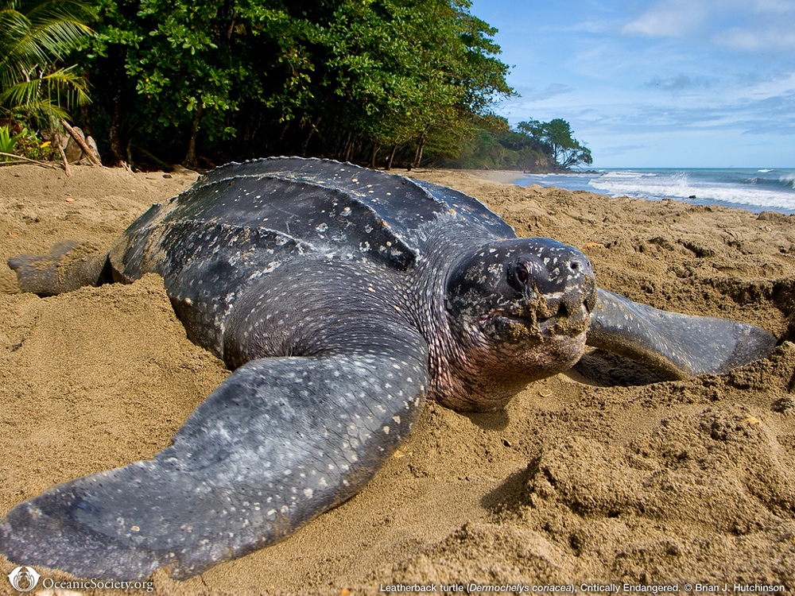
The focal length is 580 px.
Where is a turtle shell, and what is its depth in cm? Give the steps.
Pixel: (281, 230)
Opposite edges: (113, 262), (482, 205)
Apparent size = sqrt((482 - 113)^2 + (262 - 205)^2) = 373 px
True size ≈ 110.0 cm
Distance from the camera = focal length * true size / apparent size = 580 * 110.0 / 373 = 171.0 cm
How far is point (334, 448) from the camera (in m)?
1.10
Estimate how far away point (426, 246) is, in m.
1.61
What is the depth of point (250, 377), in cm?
116.6
